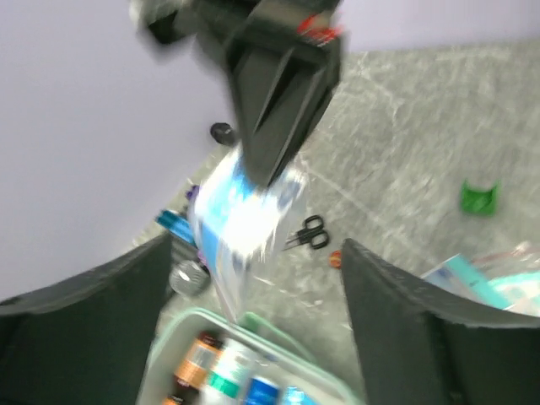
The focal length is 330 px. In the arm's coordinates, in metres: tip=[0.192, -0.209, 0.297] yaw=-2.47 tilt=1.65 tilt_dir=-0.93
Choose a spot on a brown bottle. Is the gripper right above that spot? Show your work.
Brown bottle: pixel (190, 375)
Going straight down, the gripper lands at: (381, 400)
Error right in the image ≈ -0.207 m
Error up in the image ≈ 0.033 m
Image right, in the arm's axes = (cos(yaw), sin(yaw)) = (cos(-2.47), sin(-2.47)) = (-0.783, -0.622)
Image up, in the arm's axes = (-sin(yaw), cos(yaw)) = (0.622, -0.783)
Move = error right · image right + error up · image up = -0.207 · (-0.783, -0.622) + 0.033 · (0.622, -0.783) = (0.183, 0.103) m
Target = tip + move = (0.192, -0.209) + (0.183, 0.103) = (0.375, -0.106) m
Length of the move = √(0.183² + 0.103²) = 0.210 m
Lined up (within 0.02 m)? 0.210 ≥ 0.02, so no
